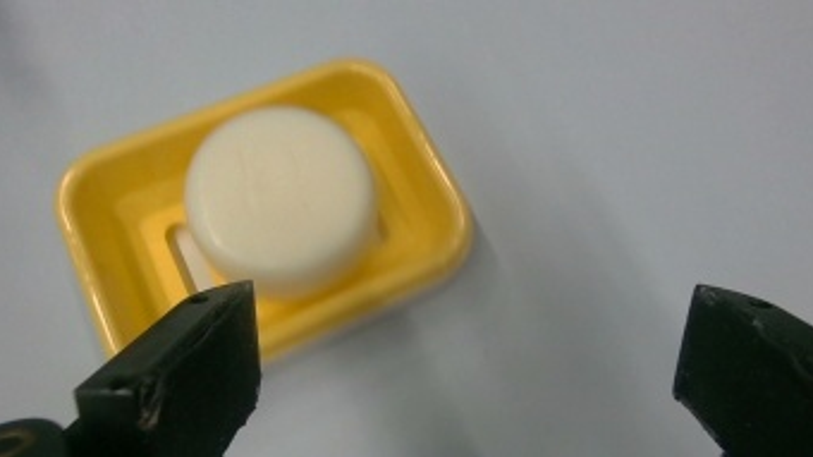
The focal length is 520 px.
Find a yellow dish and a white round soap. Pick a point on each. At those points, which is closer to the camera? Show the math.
Yellow dish: at (135, 259), depth ≈ 19.3 cm
White round soap: at (280, 202), depth ≈ 16.8 cm
Compare the depths: 16.8 < 19.3
Closer to the camera: white round soap
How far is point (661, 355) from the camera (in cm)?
21.6
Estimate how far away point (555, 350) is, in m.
0.21
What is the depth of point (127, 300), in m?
0.18
